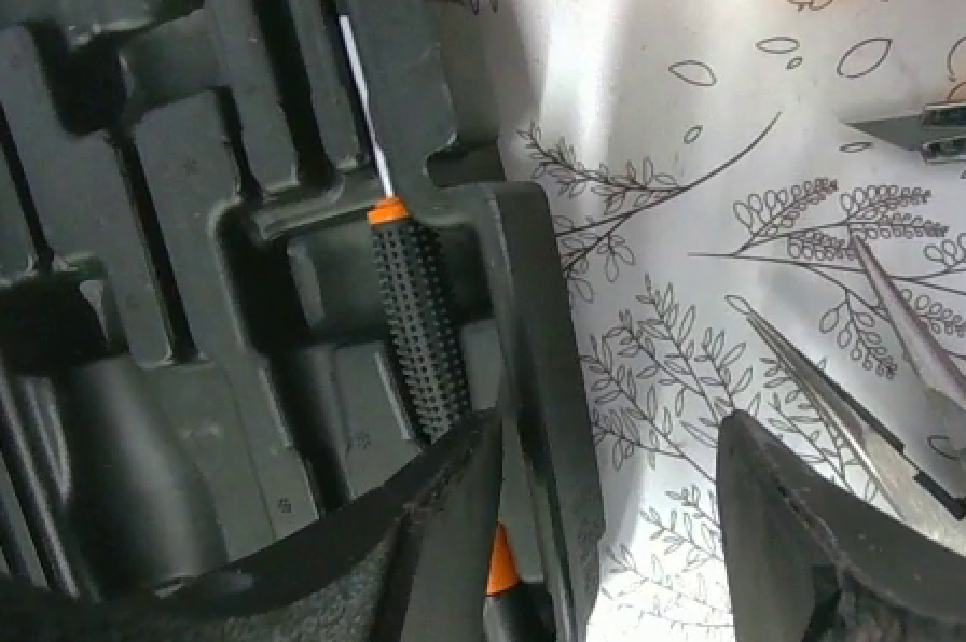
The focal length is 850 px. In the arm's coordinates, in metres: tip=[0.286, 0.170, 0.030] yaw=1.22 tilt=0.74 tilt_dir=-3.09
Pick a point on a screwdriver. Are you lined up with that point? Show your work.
Screwdriver: at (410, 261)
Going straight down, the gripper lands at: (653, 390)
Offset right in the picture ~ -0.038 m
Offset up in the picture ~ 0.028 m
Picture right, in the arm's axes = (cos(yaw), sin(yaw)) = (cos(1.22), sin(1.22)) = (0.344, 0.939)
Picture up, in the arm's axes = (-sin(yaw), cos(yaw)) = (-0.939, 0.344)
Move = offset right * picture right + offset up * picture up = -0.038 * (0.344, 0.939) + 0.028 * (-0.939, 0.344) = (-0.039, -0.026) m
New position = tip + move = (0.286, 0.170) + (-0.039, -0.026) = (0.247, 0.144) m
Distance to move = sqrt((-0.039)**2 + (-0.026)**2) = 0.047 m
Lined up (within 0.02 m)? 0.047 >= 0.02, so no
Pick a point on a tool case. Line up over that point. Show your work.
Tool case: at (156, 369)
Going straight down, the gripper lands at: (653, 390)
Offset right in the picture ~ -0.113 m
Offset up in the picture ~ -0.001 m
Picture right, in the arm's axes = (cos(yaw), sin(yaw)) = (cos(1.22), sin(1.22)) = (0.344, 0.939)
Picture up, in the arm's axes = (-sin(yaw), cos(yaw)) = (-0.939, 0.344)
Move = offset right * picture right + offset up * picture up = -0.113 * (0.344, 0.939) + (-0.001) * (-0.939, 0.344) = (-0.038, -0.106) m
New position = tip + move = (0.286, 0.170) + (-0.038, -0.106) = (0.248, 0.064) m
Distance to move = sqrt((-0.038)**2 + (-0.106)**2) = 0.113 m
Lined up to begin with (within 0.02 m)? 0.113 >= 0.02, so no
